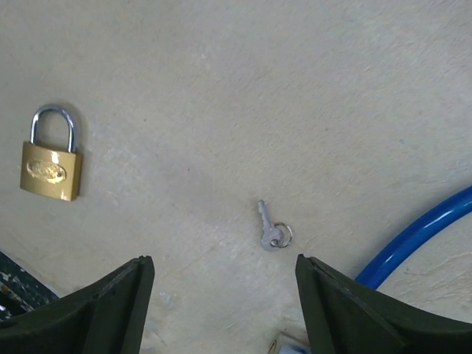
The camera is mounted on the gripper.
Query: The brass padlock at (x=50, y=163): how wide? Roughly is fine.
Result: approximately 4 cm
